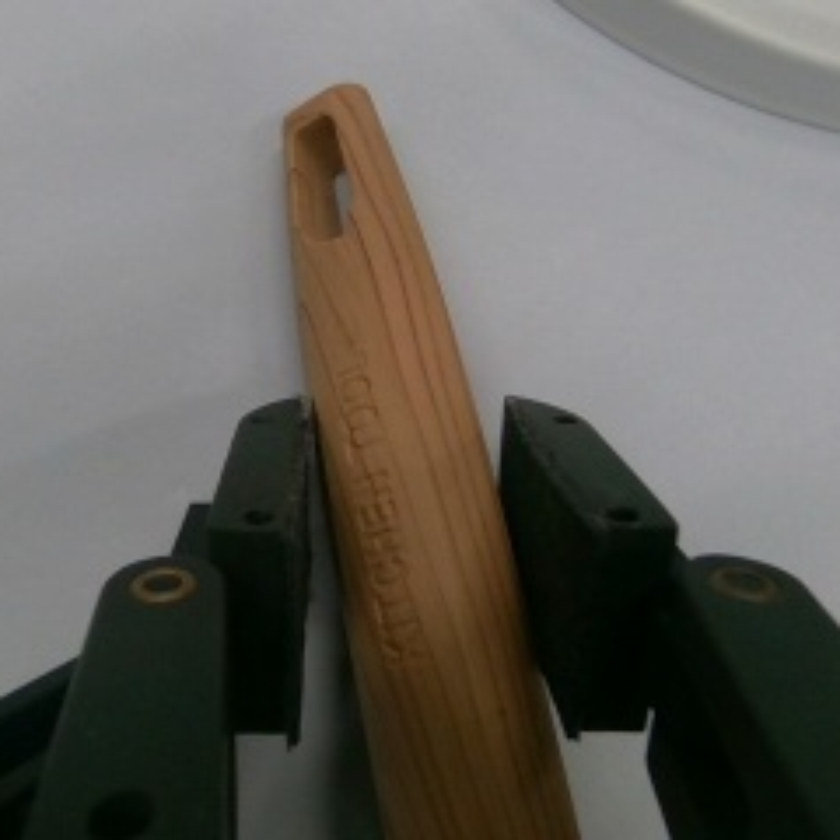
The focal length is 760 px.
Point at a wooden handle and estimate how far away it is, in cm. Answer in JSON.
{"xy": [467, 761], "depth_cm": 7.9}
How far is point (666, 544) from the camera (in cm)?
6.9
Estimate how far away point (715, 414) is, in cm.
12.0
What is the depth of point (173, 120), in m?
0.129
